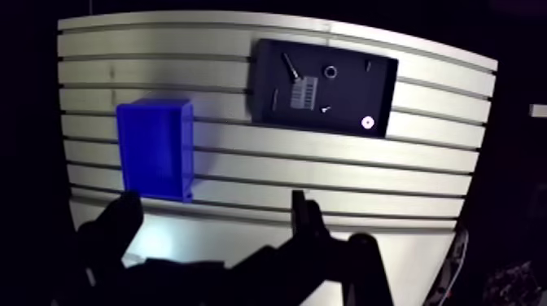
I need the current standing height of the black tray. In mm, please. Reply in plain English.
As it sits, the black tray is 31 mm tall.

